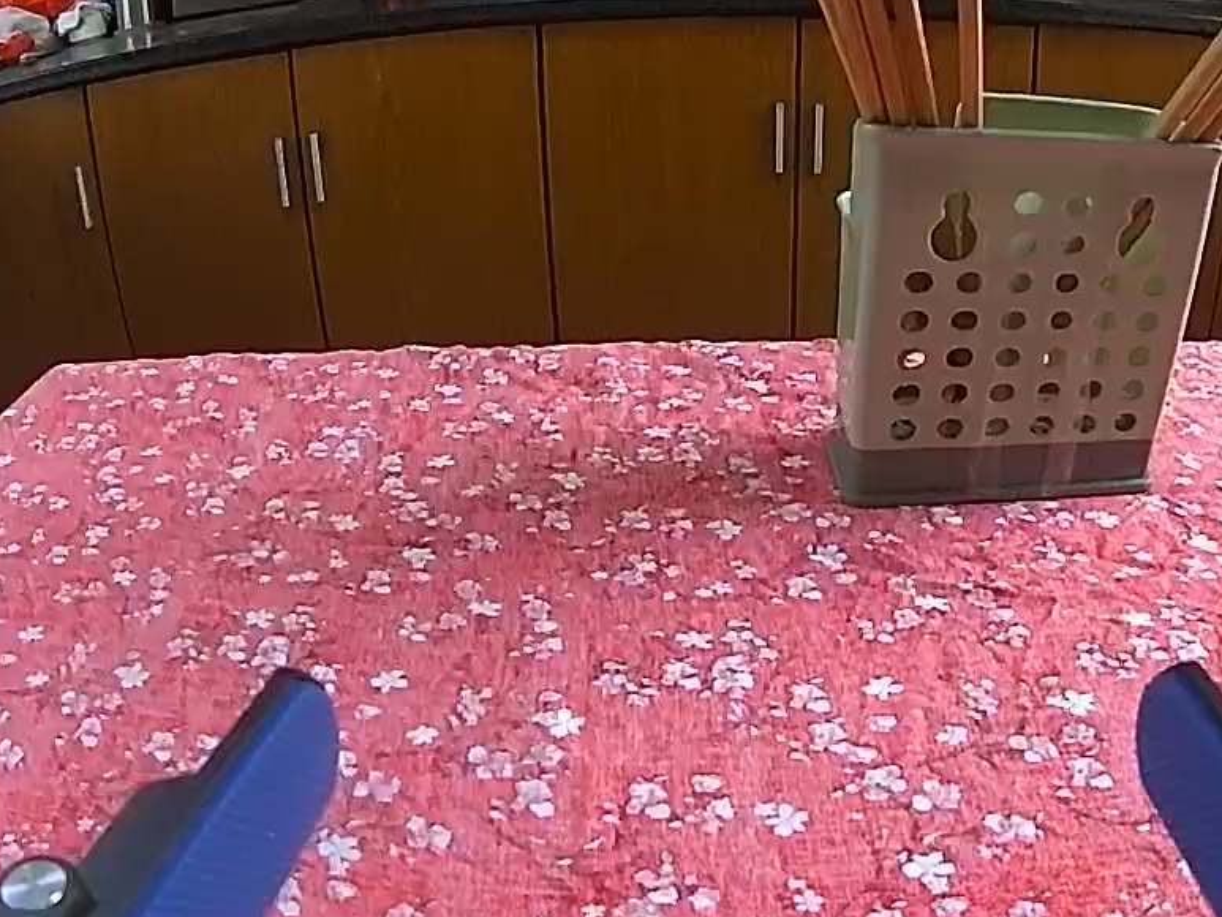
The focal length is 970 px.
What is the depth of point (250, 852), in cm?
8.5
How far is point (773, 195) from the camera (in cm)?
145.1
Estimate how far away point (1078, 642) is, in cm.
28.6
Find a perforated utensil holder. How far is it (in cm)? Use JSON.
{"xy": [1022, 260], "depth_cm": 31.6}
